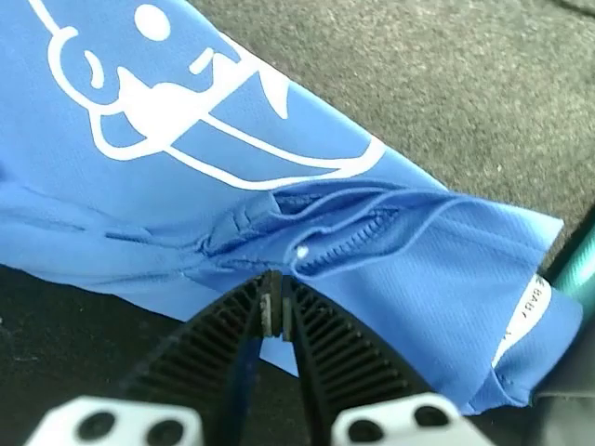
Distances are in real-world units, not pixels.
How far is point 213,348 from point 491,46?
0.446 feet

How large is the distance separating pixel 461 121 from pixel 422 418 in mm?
116

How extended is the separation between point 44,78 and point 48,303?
10.7 cm

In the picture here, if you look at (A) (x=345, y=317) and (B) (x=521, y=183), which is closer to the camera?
(A) (x=345, y=317)

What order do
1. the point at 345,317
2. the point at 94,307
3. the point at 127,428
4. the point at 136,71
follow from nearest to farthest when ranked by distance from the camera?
1. the point at 127,428
2. the point at 345,317
3. the point at 136,71
4. the point at 94,307

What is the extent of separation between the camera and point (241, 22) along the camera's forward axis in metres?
0.15

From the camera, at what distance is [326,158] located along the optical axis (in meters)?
0.15

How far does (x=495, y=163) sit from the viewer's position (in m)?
0.16

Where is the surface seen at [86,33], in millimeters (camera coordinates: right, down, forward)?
(-68, -60, 140)

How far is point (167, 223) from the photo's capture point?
15.7 centimetres

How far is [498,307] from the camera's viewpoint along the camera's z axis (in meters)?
0.14

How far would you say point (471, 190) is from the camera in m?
0.17

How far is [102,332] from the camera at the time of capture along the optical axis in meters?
0.20

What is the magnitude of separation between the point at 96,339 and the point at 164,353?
0.13 meters

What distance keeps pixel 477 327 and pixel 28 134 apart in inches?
6.64

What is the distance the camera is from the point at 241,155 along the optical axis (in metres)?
0.15

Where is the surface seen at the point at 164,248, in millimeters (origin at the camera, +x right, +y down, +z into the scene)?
(-48, 12, 159)

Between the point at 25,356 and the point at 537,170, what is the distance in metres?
0.25

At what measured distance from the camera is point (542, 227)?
140 mm

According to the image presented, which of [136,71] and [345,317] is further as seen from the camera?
[136,71]

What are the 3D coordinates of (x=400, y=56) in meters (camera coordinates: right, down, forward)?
(0.038, -0.057, 0.151)

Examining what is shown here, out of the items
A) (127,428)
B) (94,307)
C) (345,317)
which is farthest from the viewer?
(94,307)

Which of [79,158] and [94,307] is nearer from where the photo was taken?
[79,158]
